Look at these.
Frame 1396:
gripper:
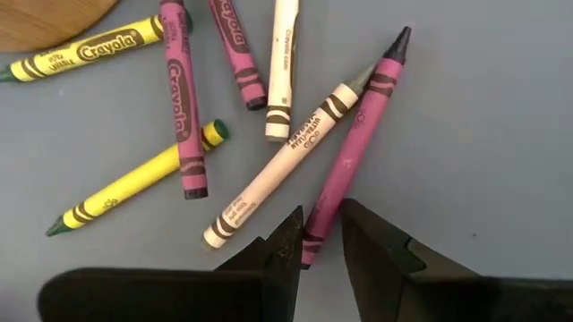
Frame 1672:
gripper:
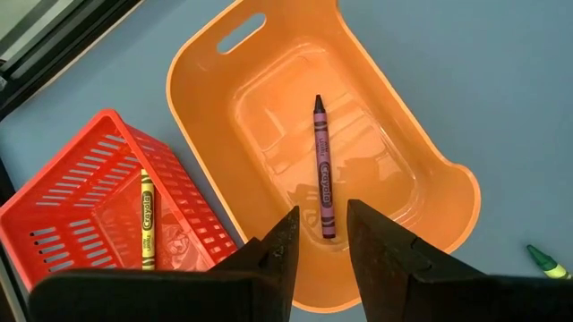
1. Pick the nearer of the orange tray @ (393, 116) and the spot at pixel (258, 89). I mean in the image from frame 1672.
The orange tray @ (393, 116)
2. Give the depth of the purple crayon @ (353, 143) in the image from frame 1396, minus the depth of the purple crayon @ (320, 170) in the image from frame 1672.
-8.8 cm
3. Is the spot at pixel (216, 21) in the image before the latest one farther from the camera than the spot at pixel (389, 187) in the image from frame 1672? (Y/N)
N
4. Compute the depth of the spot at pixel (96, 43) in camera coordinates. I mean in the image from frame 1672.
Approximately 24.6 cm
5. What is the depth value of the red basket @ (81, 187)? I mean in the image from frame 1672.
Approximately 20.9 cm
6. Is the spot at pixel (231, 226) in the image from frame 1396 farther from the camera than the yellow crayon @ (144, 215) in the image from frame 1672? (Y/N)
N
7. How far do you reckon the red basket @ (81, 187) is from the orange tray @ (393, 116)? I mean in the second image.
Approximately 21.9 cm
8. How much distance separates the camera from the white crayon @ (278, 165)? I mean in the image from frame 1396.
Approximately 10.3 cm
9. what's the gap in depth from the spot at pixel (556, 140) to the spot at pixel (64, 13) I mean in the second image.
Approximately 6.4 cm
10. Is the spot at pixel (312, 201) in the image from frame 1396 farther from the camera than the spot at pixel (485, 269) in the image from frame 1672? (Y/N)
N
